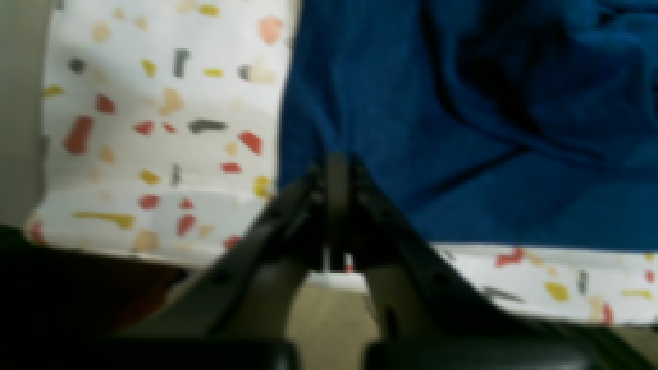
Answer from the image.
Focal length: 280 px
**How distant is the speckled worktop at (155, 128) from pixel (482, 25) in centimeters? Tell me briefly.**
About 17.4 cm apart.

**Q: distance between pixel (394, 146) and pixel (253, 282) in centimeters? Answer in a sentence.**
That's roughly 10.9 cm.

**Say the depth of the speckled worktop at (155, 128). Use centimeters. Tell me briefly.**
Roughly 15.1 cm.

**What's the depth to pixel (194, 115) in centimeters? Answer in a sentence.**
The camera is 15.1 cm from pixel (194, 115).

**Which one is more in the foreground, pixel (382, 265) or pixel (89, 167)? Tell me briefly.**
Should be pixel (382, 265).

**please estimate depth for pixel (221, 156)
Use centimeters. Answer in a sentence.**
The depth is 15.5 cm.

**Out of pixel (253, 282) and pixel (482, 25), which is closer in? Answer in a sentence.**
Pixel (253, 282) is nearer.

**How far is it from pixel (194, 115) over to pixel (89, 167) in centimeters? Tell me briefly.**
Estimated: 6.3 cm.

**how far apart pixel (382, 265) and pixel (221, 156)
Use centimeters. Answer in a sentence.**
I'd say 11.3 cm.

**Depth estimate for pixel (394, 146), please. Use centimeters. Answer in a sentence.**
I'd say 15.0 cm.

